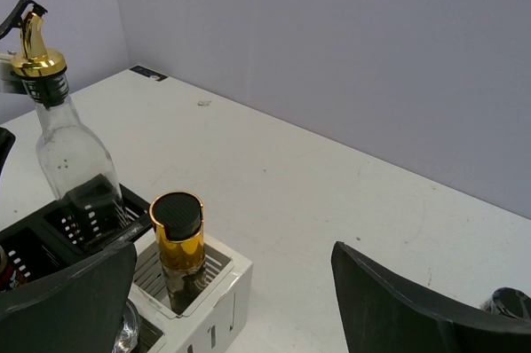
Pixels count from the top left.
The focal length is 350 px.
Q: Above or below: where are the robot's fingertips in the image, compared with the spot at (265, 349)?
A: In the image, the robot's fingertips are above the spot at (265, 349).
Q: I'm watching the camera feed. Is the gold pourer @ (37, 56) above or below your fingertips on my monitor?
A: The gold pourer @ (37, 56) appears above the fingertips in the 2D image.
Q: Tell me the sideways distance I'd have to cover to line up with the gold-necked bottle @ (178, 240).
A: My estimate is 5.0 centimetres to the left.
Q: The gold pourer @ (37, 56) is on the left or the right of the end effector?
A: Left for the gold pourer @ (37, 56).
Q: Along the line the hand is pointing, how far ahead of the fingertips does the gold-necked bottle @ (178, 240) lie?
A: 8.1 centimetres forward.
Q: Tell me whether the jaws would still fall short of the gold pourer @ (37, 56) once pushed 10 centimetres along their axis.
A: yes
